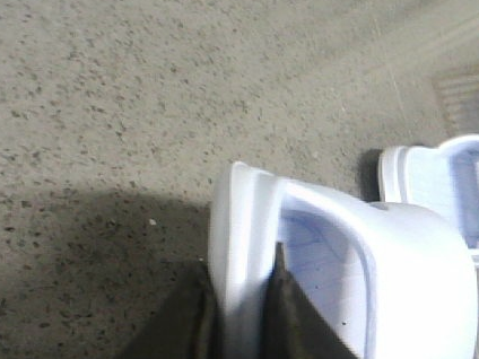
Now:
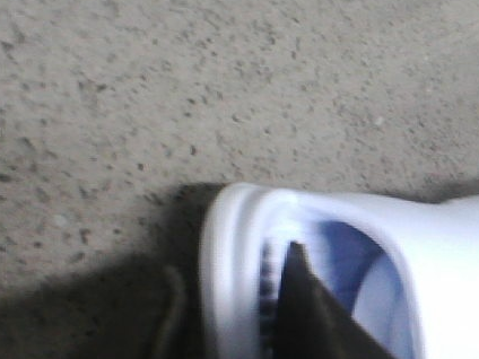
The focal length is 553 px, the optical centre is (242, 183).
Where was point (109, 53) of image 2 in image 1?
[162, 131]
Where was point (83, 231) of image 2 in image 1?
[163, 227]
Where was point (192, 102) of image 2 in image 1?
[206, 153]
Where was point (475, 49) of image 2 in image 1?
[378, 97]
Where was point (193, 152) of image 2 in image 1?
[210, 182]
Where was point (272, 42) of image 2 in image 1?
[245, 112]
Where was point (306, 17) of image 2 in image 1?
[263, 93]
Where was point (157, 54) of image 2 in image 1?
[185, 128]
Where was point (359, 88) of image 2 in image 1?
[301, 134]
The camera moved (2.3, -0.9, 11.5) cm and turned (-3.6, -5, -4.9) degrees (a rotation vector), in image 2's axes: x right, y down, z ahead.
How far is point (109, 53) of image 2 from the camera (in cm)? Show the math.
In image 1: (162, 131)
Lens distortion: small
With the camera's turn undone = (162, 131) rotated by (3.6, 5, 4.9) degrees = (216, 92)
Shift in x = 216 − 109 = 107 px
Pixels from centre = 216 − 242 = -26 px
Depth = (focal length × move right − pixels from centre × move ahead) ÷ shift = (553 × 2.3 − (-26) × 11.5) ÷ 107 = (1271.9 − (-299)) ÷ 107 = 1570.9 ÷ 107 = 14.7 cm
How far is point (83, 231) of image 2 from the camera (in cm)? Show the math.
In image 1: (163, 227)
Lens distortion: small
With the camera's turn undone = (163, 227) rotated by (3.6, 5, 4.9) degrees = (210, 187)
Shift in x = 210 − 83 = 127 px
Pixels from centre = 210 − 242 = -32 px
Depth = (focal length × move right − pixels from centre × move ahead) ÷ shift = (553 × 2.3 − (-32) × 11.5) ÷ 127 = (1271.9 − (-368)) ÷ 127 = 1639.9 ÷ 127 = 12.9 cm
